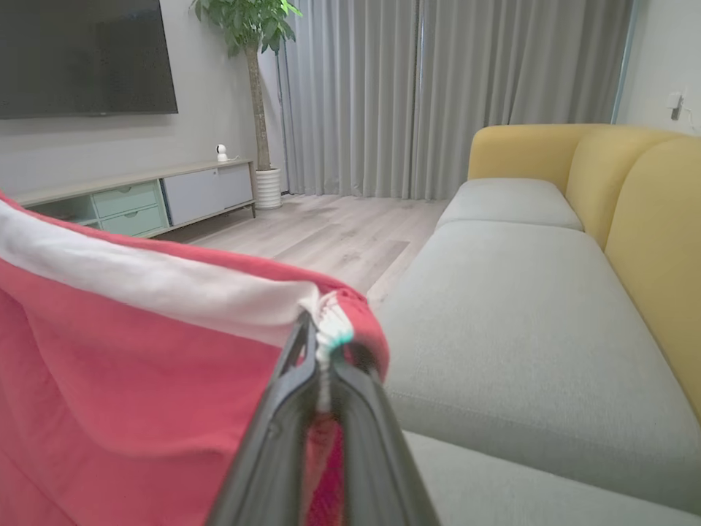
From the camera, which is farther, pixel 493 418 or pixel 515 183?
pixel 515 183

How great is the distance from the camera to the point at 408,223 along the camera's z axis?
2902mm

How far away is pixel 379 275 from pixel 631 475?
1.479m

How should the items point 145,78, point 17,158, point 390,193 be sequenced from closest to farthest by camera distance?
1. point 17,158
2. point 145,78
3. point 390,193

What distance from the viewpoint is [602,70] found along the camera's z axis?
9.701ft

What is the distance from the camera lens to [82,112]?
2022 mm

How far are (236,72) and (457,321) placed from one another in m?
3.364

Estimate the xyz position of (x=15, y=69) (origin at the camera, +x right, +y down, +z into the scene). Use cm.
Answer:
(-168.4, -98.7, 168.6)

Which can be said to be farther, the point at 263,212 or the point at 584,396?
the point at 263,212

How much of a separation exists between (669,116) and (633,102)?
76.4 centimetres

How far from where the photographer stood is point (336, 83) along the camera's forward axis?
375.1cm

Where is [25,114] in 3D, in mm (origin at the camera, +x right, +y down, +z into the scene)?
(-1690, -782, 1746)

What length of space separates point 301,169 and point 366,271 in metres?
2.585

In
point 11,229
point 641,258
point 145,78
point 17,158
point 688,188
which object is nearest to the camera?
point 11,229

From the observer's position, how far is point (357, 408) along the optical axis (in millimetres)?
68

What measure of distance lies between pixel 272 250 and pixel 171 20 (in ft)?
6.168

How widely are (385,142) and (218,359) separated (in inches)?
150.83

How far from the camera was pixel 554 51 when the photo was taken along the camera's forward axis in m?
3.037

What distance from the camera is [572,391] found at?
55.6 cm

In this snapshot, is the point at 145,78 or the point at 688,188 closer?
the point at 688,188

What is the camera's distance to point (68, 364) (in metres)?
0.156

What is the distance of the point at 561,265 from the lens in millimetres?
1013

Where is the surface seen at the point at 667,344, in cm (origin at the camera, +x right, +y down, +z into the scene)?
(61.9, 16.0, 72.3)
